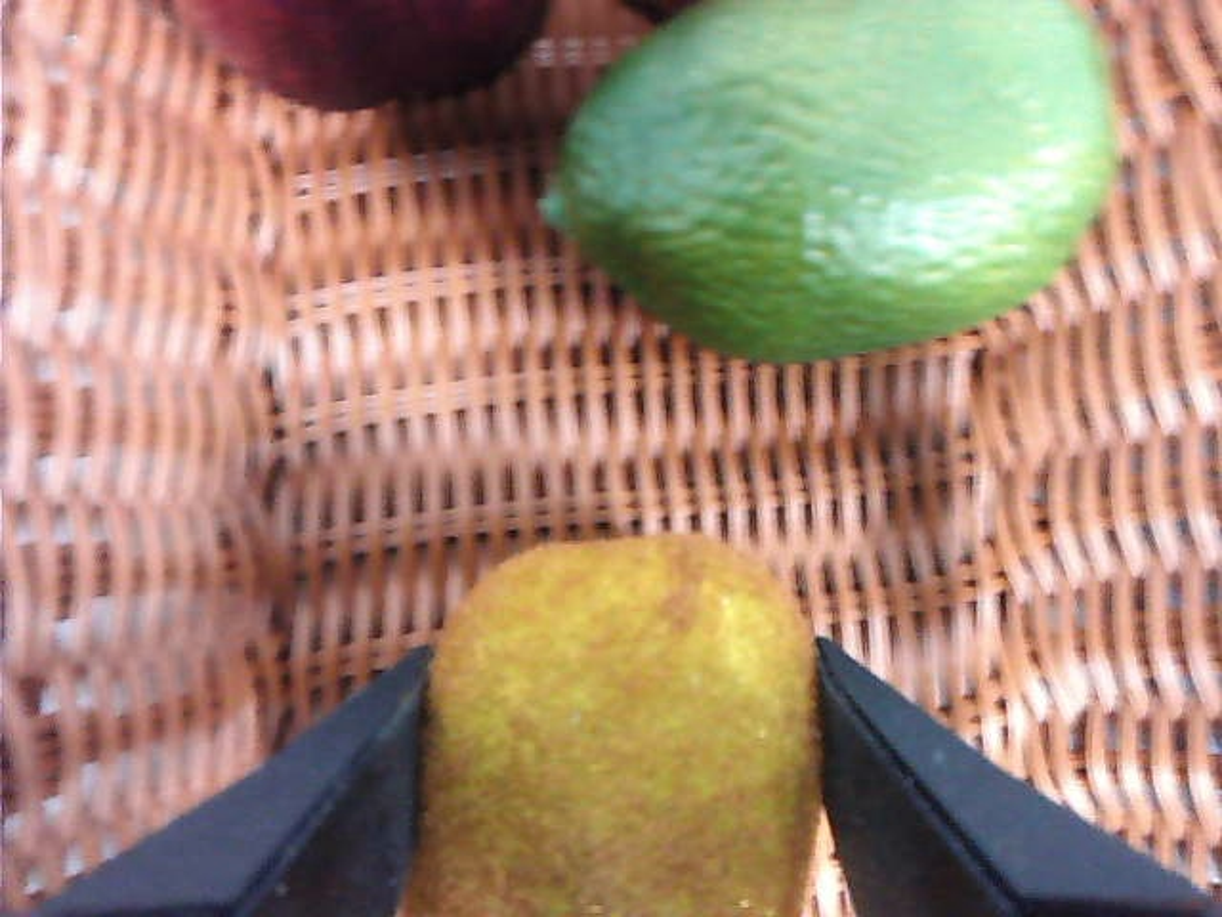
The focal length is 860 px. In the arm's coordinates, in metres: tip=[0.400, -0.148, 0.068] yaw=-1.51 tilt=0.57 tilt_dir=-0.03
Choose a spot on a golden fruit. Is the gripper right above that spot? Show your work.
Golden fruit: pixel (621, 734)
Going straight down, the gripper lands at: (632, 668)
Error right in the picture ≈ -0.003 m
Error up in the picture ≈ -0.007 m
Picture right, in the arm's axes = (cos(yaw), sin(yaw)) = (cos(-1.51), sin(-1.51)) = (0.061, -0.998)
Picture up, in the arm's axes = (-sin(yaw), cos(yaw)) = (0.998, 0.061)
Move = error right × picture right + error up × picture up = -0.003 × (0.061, -0.998) + (-0.007) × (0.998, 0.061) = (-0.007, 0.003) m
Target = tip + move = (0.400, -0.148) + (-0.007, 0.003) = (0.393, -0.145) m
Length of the move = √((-0.007)² + 0.003²) = 0.008 m
Lined up (within 0.02 m)? 0.008 < 0.02, so yes
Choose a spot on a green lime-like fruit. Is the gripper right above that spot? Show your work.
Green lime-like fruit: pixel (841, 174)
Going straight down, the gripper lands at: (632, 668)
Error right in the picture ≈ 0.027 m
Error up in the picture ≈ 0.064 m
Picture right, in the arm's axes = (cos(yaw), sin(yaw)) = (cos(-1.51), sin(-1.51)) = (0.061, -0.998)
Picture up, in the arm's axes = (-sin(yaw), cos(yaw)) = (0.998, 0.061)
Move = error right × picture right + error up × picture up = 0.027 × (0.061, -0.998) + 0.064 × (0.998, 0.061) = (0.066, -0.023) m
Target = tip + move = (0.400, -0.148) + (0.066, -0.023) = (0.466, -0.171) m
Length of the move = √(0.066² + (-0.023)²) = 0.070 m
Lined up (within 0.02 m)? 0.070 ≥ 0.02, so no
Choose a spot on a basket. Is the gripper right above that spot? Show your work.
Basket: pixel (230, 480)
Going straight down, the gripper lands at: (632, 668)
Error right in the picture ≈ -0.066 m
Error up in the picture ≈ 0.030 m
Picture right, in the arm's axes = (cos(yaw), sin(yaw)) = (cos(-1.51), sin(-1.51)) = (0.061, -0.998)
Picture up, in the arm's axes = (-sin(yaw), cos(yaw)) = (0.998, 0.061)
Move = error right × picture right + error up × picture up = -0.066 × (0.061, -0.998) + 0.030 × (0.998, 0.061) = (0.026, 0.068) m
Target = tip + move = (0.400, -0.148) + (0.026, 0.068) = (0.426, -0.080) m
Length of the move = √(0.026² + 0.068²) = 0.073 m
Lined up (within 0.02 m)? 0.073 ≥ 0.02, so no
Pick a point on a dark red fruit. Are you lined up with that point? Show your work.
Dark red fruit: pixel (361, 37)
Going straight down, the gripper lands at: (632, 668)
Error right in the picture ≈ -0.040 m
Error up in the picture ≈ 0.090 m
Picture right, in the arm's axes = (cos(yaw), sin(yaw)) = (cos(-1.51), sin(-1.51)) = (0.061, -0.998)
Picture up, in the arm's axes = (-sin(yaw), cos(yaw)) = (0.998, 0.061)
Move = error right × picture right + error up × picture up = -0.040 × (0.061, -0.998) + 0.090 × (0.998, 0.061) = (0.087, 0.045) m
Target = tip + move = (0.400, -0.148) + (0.087, 0.045) = (0.487, -0.103) m
Length of the move = √(0.087² + 0.045²) = 0.098 m
Lined up (within 0.02 m)? 0.098 ≥ 0.02, so no
